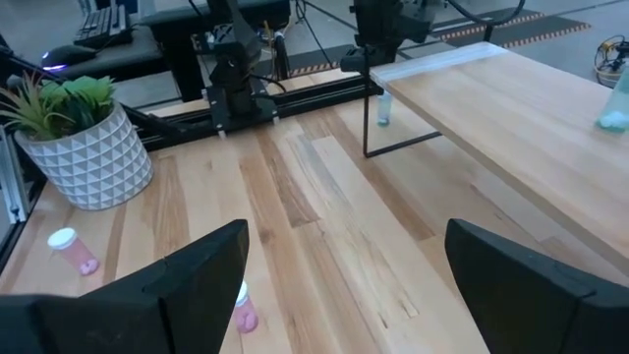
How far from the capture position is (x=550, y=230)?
0.38 m

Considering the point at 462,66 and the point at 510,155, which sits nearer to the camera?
the point at 510,155

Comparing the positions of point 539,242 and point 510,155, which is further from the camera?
point 539,242

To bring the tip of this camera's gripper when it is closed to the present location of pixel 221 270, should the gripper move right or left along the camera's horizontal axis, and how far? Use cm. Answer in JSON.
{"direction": "left", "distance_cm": 3.6}

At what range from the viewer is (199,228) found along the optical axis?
0.43 meters

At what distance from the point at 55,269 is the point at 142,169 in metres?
0.17

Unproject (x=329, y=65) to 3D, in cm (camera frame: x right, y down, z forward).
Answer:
(9.9, -102.3, 286.7)

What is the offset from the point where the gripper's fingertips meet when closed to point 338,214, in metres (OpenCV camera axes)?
(0.016, 0.030, 0.323)

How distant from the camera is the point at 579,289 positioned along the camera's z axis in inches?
2.37

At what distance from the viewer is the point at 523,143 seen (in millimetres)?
277

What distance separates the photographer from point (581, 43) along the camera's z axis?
287.0 cm

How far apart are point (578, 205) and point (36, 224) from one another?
0.65 meters

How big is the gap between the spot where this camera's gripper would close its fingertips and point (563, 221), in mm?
198

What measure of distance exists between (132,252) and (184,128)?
0.27 metres

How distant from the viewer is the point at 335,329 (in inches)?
12.35

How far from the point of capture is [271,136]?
1.959 ft

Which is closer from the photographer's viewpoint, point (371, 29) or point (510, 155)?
point (510, 155)

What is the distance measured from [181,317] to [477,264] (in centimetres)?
7.6

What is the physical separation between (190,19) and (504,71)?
0.76 meters

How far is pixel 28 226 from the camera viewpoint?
0.46 meters

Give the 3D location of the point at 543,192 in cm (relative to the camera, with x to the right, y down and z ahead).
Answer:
(16.7, 1.0, 23.3)

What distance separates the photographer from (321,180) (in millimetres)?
488

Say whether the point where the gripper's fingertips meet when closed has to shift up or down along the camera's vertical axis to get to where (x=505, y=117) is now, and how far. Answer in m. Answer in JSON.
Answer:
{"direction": "up", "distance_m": 0.079}

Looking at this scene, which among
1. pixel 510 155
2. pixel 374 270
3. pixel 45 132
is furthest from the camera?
pixel 45 132

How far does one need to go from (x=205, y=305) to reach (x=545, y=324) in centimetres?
7.5

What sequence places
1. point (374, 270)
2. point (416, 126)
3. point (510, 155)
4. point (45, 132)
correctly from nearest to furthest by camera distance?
point (510, 155), point (374, 270), point (45, 132), point (416, 126)

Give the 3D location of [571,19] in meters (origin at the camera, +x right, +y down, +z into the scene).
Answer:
(2.696, -1.702, 3.360)
